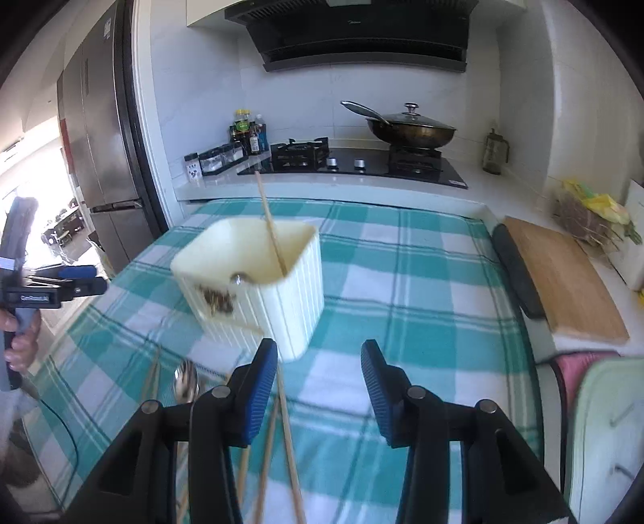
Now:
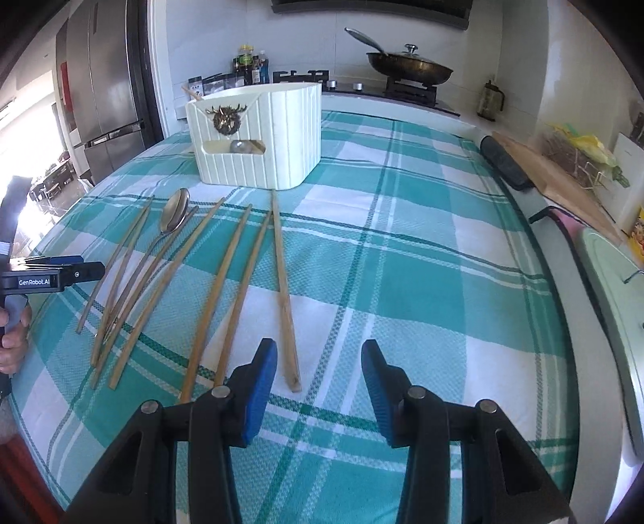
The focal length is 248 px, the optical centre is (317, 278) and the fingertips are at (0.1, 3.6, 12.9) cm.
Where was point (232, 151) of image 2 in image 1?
[231, 324]
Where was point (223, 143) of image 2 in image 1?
[220, 317]
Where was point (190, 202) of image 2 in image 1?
[199, 369]
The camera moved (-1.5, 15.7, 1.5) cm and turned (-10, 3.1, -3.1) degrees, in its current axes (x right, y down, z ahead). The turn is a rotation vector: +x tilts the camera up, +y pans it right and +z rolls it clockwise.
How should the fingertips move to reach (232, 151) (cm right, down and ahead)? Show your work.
In image 1: (231, 324)
Lens distortion: too large to triangulate
Estimated depth ≈ 26.3 cm
Right of the camera ≈ -10.4 cm
Down from the camera ≈ -15.6 cm
From the fingertips = (right, down, depth) − fingertips = (-10.4, -15.6, 26.3) − (0.1, 3.6, 12.9) = (-10.5, -19.2, 13.4) cm
If I closed now, would that point be between the fingertips? no
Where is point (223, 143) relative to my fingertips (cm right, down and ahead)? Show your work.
In image 1: (220, 317)
Lens distortion: too large to triangulate
Estimated depth ≈ 25.6 cm
Right of the camera ≈ -11.5 cm
Down from the camera ≈ -16.6 cm
From the fingertips = (right, down, depth) − fingertips = (-11.5, -16.6, 25.6) − (0.1, 3.6, 12.9) = (-11.6, -20.2, 12.7) cm
If I closed now, would that point be between the fingertips? no
